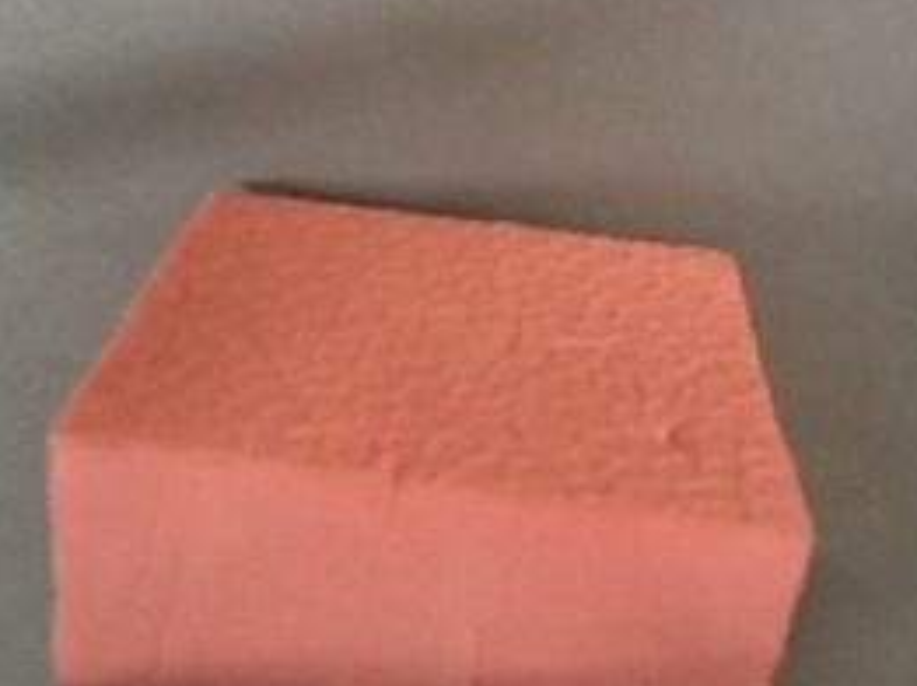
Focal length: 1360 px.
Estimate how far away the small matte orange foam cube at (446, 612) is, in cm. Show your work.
Real size ≈ 5.8 cm
Edge pixels: (57, 612), (789, 612)
Size in the image = 789 − 57 = 732 px
Depth = focal length × real size / size in the image = 1360 × 5.8 / 732 = 10.8 cm
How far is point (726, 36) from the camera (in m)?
0.146
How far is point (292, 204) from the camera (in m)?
0.151
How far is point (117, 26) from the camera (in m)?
0.151
